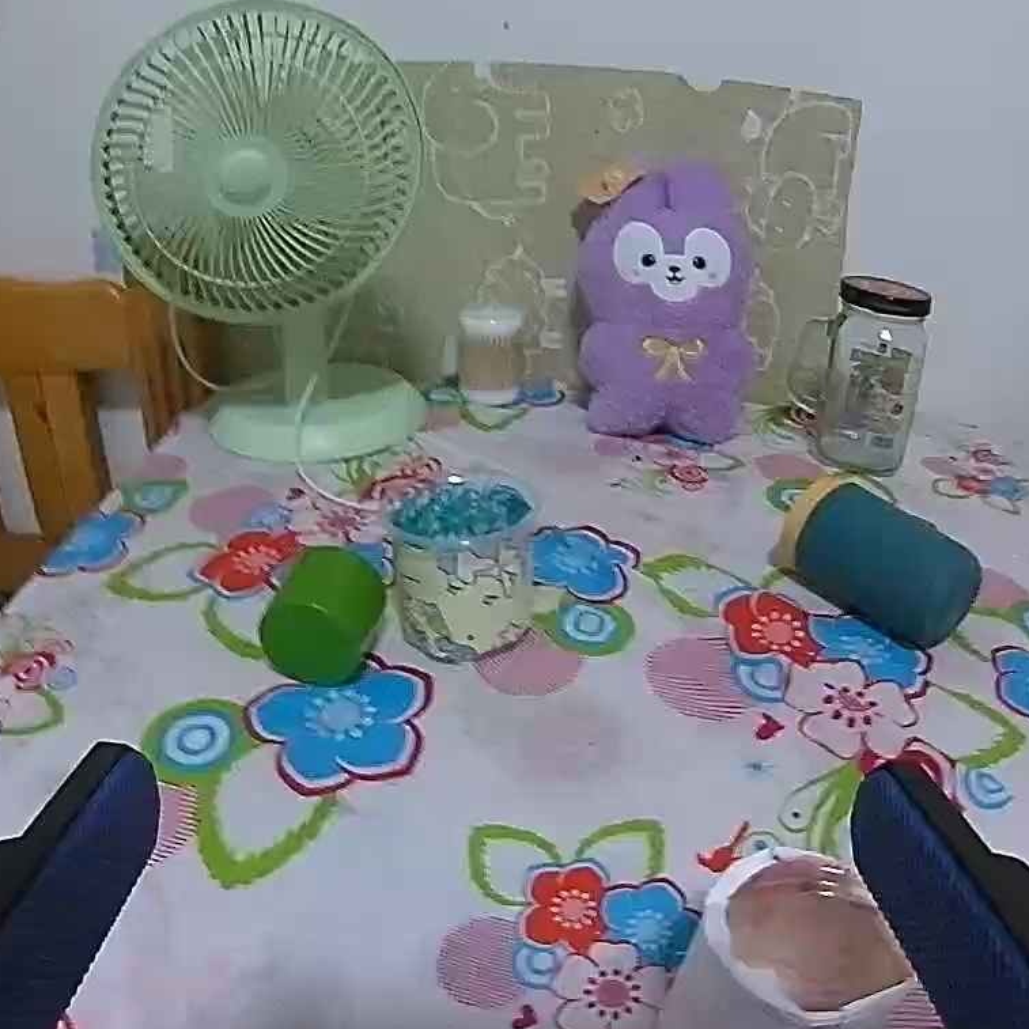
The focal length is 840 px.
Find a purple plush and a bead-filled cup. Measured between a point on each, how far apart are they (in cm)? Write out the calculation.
Purple plush: at (662, 306), depth ≈ 60.7 cm
Bead-filled cup: at (465, 557), depth ≈ 37.1 cm
Difference across the image ≈ 22.3 cm
Depth difference = 60.7 - 37.1 = 23.6 cm
Straight-line distance = √(difference across the image² + depth difference²) = √(22.3² + 23.6²) = 32.5 cm
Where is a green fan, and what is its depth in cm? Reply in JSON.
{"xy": [275, 204], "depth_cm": 47.5}
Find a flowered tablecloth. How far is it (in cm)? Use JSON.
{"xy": [574, 734], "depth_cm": 36.1}
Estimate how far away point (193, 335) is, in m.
0.70
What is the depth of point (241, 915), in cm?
26.9
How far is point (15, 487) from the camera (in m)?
0.82
